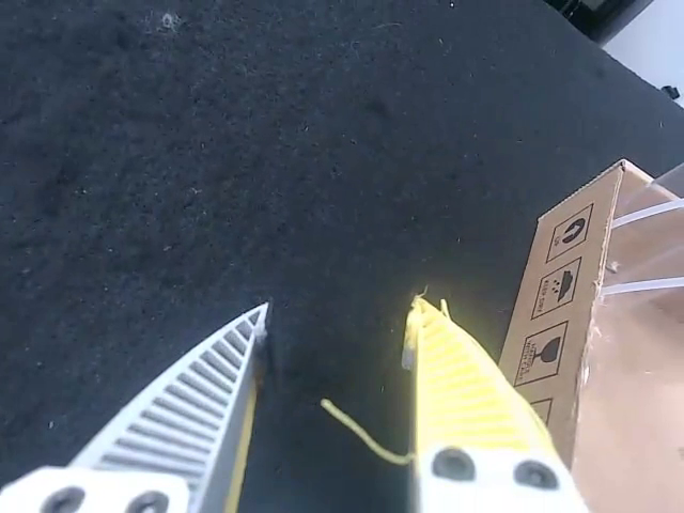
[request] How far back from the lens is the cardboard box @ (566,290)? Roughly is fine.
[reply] 0.18 metres
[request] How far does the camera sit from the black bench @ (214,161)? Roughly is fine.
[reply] 0.19 metres
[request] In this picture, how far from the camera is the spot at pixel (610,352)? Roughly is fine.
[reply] 0.22 metres
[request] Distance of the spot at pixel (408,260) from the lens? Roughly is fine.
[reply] 0.20 metres
